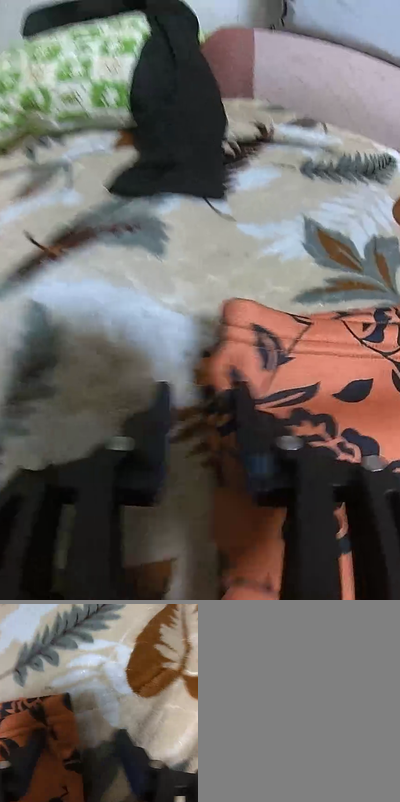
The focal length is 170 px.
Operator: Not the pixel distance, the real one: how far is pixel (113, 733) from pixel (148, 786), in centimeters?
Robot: ~6.0 cm
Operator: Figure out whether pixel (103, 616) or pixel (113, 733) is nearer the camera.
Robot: Pixel (113, 733)
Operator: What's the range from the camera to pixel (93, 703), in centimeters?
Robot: ~13.8 cm
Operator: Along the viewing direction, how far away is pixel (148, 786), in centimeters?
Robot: ~7.0 cm
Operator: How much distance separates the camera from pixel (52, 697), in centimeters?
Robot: ~13.7 cm
